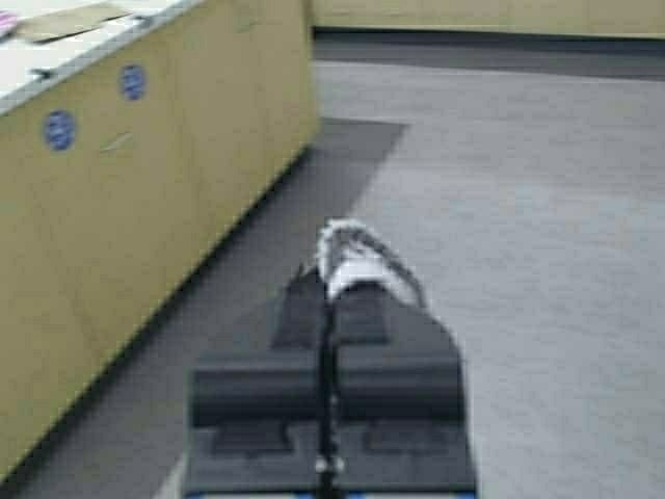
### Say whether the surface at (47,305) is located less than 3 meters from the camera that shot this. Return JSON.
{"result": true}

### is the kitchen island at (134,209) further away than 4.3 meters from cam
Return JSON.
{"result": false}

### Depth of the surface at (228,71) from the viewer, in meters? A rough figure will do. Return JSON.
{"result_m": 2.03}

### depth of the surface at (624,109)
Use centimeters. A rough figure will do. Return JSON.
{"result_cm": 277}

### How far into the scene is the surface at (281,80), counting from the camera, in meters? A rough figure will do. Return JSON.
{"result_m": 2.34}

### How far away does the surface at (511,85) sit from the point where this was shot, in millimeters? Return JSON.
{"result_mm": 3076}

